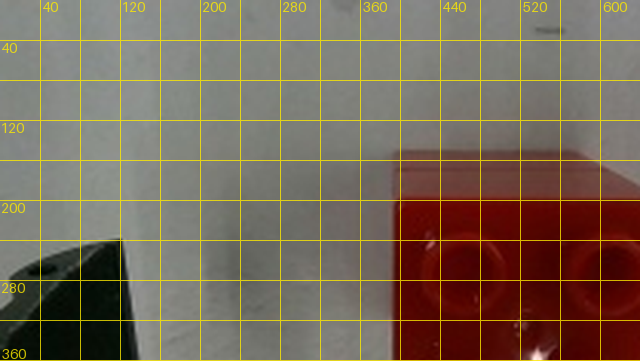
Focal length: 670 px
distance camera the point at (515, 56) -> Depth: 10.9 centimeters.
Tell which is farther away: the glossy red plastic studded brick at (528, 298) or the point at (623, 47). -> The point at (623, 47), I'd say.
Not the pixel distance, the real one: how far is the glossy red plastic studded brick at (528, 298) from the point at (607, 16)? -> 5.6 centimeters or so.
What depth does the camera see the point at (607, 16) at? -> I'd say 10.7 centimeters.
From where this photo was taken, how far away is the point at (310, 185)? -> Looks like 11.7 centimeters.
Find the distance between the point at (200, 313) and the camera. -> It's about 12.3 centimeters away.
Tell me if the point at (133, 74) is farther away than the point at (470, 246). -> Yes.
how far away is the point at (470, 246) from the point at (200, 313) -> Just about 6.6 centimeters.
